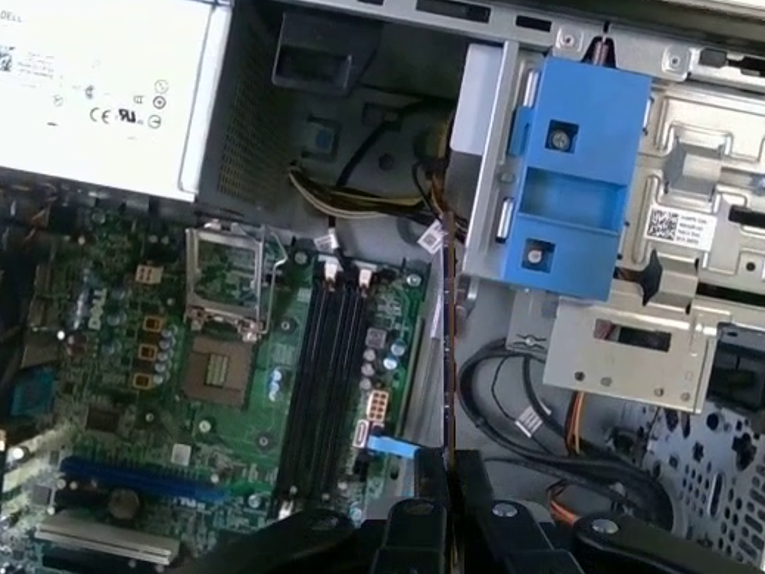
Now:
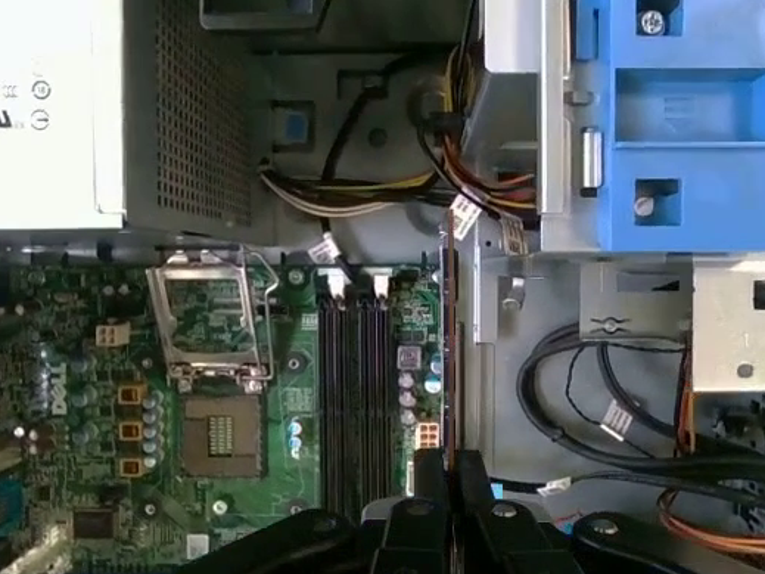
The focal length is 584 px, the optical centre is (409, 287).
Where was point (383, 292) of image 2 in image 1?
[366, 283]
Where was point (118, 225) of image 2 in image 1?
[190, 200]
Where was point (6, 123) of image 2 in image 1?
[132, 119]
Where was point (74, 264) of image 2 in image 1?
[128, 213]
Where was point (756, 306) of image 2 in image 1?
[594, 336]
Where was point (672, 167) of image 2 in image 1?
[552, 235]
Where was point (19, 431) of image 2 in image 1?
[61, 335]
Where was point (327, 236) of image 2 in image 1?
[331, 231]
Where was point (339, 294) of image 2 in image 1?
[331, 278]
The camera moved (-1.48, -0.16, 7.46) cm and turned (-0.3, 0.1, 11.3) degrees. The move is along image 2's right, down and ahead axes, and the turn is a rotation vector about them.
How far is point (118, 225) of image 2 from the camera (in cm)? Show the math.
Match in image 1: (190, 200)
Lens distortion: small
Corrected for the turn = (190, 200) rotated by (0.3, -0.1, -11.3) degrees = (176, 242)
Shift in x = 176 − 118 = 58 px
Pixels from centre = 176 − 409 = -233 px
Depth = (focal length × move right − pixels from centre × move ahead) / shift = (584 × (-1.48) − (-233) × 7.46) / 58 = (-864.32 − (-1738.18)) / 58 = 873.86 / 58 = 15.1 cm
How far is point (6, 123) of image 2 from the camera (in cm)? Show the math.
Match in image 1: (132, 119)
Lens distortion: small
Corrected for the turn = (132, 119) rotated by (0.3, -0.1, -11.3) degrees = (102, 173)
Shift in x = 102 − 6 = 96 px
Pixels from centre = 102 − 409 = -307 px
Depth = (focal length × move right − pixels from centre × move ahead) / shift = (584 × (-1.48) − (-307) × 7.46) / 96 = (-864.32 − (-2290.22)) / 96 = 1425.9 / 96 = 14.9 cm
